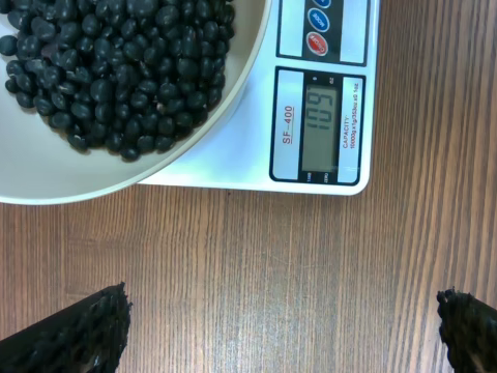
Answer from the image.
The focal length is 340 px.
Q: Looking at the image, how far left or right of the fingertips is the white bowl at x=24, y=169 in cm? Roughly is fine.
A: The horizontal offset in the image from the tool tip to the white bowl is 12 cm left.
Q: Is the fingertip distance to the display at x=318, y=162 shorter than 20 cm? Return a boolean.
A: true
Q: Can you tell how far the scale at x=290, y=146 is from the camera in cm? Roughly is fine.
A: In camera coordinates, the scale has a depth of 20 cm.
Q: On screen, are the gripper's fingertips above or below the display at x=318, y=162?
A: The gripper's fingertips appear below the display at x=318, y=162 in the photo.
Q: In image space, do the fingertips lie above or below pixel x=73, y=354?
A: In the camera image, the fingertips are above pixel x=73, y=354.
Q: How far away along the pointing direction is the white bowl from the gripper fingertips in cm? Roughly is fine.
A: Measured along the approach axis, the fingertips are short of the white bowl by 6 cm.
